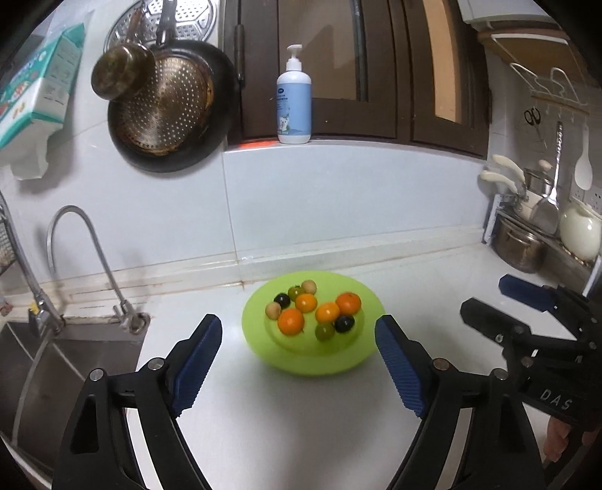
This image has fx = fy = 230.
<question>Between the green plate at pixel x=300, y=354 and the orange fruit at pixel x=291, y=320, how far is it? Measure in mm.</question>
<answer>48mm</answer>
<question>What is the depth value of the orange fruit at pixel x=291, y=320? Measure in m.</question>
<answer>0.31m</answer>
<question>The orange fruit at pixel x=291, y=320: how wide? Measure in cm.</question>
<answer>4cm</answer>
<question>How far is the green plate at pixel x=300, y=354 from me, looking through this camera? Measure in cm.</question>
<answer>29cm</answer>
